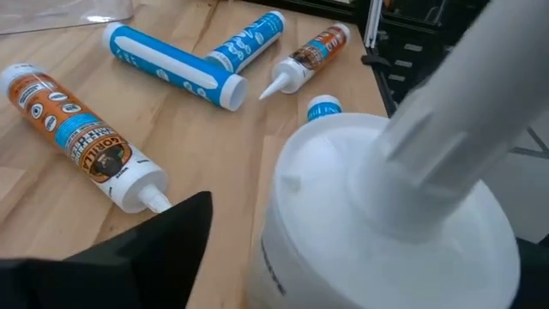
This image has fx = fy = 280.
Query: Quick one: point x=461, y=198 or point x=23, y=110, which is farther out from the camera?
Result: Point x=23, y=110
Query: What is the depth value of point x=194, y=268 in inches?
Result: 3.5 inches
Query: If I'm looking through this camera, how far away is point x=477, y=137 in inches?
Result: 1.4 inches
